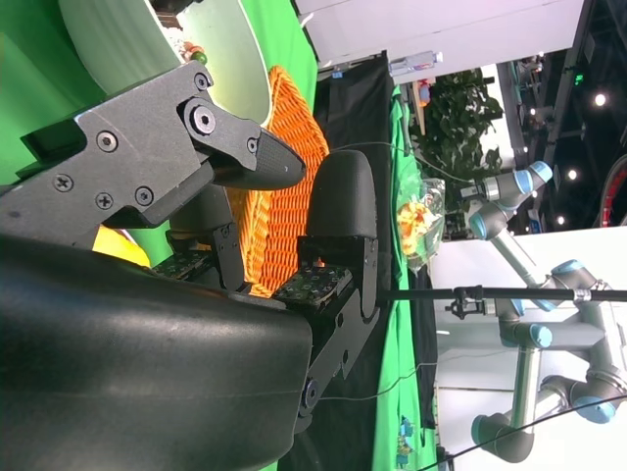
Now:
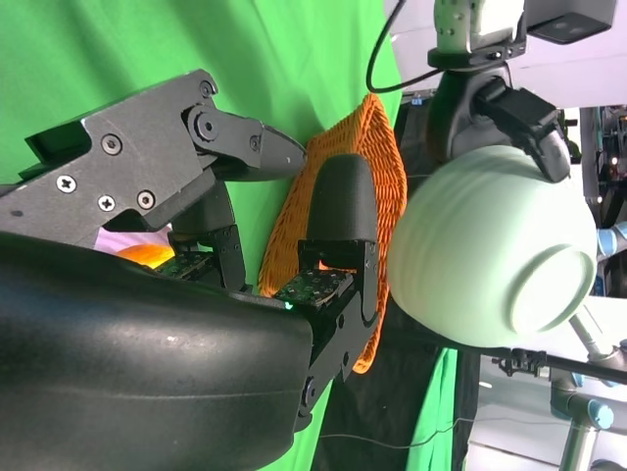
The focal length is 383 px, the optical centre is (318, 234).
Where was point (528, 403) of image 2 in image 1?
[481, 341]
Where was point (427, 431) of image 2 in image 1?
[391, 378]
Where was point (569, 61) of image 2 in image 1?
[476, 21]
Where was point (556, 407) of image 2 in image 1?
[505, 338]
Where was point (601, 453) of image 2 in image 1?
[546, 370]
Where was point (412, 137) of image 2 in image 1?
[338, 111]
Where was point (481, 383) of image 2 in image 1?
[439, 331]
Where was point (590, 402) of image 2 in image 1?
[531, 327]
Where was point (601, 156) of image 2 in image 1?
[521, 109]
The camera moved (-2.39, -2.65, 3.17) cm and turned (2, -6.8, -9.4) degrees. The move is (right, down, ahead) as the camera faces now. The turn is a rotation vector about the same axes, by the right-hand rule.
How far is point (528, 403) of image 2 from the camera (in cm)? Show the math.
Match in image 1: (481, 341)
Lens distortion: small
With the camera's turn undone = (481, 341) rotated by (-2, 6.8, 9.4) degrees = (517, 393)
Shift in x = 517 - 528 = -11 px
Pixels from centre = 517 - 318 = 199 px
Depth = (focal length * move right - pixels from centre * move ahead) / shift = (383 * (-2.39) - 199 * 3.17) / (-11) = (-915.37 - 630.83) / (-11) = -1546.2 / (-11) = 140.6 cm
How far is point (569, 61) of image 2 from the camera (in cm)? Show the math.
Match in image 1: (476, 21)
Lens distortion: small
With the camera's turn undone = (476, 21) rotated by (-2, 6.8, 9.4) degrees = (563, 59)
Shift in x = 563 - 569 = -6 px, too small to triangulate
Estimated depth ≈ 212.0 cm
